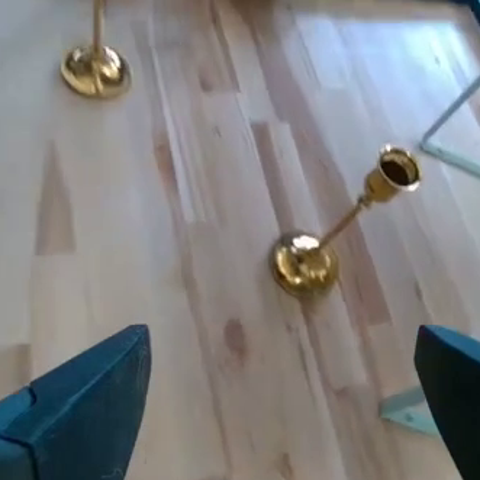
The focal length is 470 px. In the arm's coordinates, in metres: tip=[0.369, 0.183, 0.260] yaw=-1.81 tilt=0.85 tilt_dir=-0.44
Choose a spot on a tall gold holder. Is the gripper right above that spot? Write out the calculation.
Tall gold holder: at (96, 67)
Going straight down, the gripper lands at: (180, 447)
Gap right in the picture: about -0.106 m
Gap up in the picture: about 0.335 m
Picture right, in the arm's axes = (cos(yaw), sin(yaw)) = (cos(-1.81), sin(-1.81)) = (-0.237, -0.972)
Picture up, in the arm's axes = (-sin(yaw), cos(yaw)) = (0.972, -0.237)
Move = gap right * picture right + gap up * picture up = -0.106 * (-0.237, -0.972) + 0.335 * (0.972, -0.237) = (0.351, 0.024) m
Target = tip + move = (0.369, 0.183) + (0.351, 0.024) = (0.720, 0.207) m
Length of the move = sqrt(0.351^2 + 0.024^2) = 0.352 m
Lined up (within 0.02 m)? 0.352 >= 0.02, so no
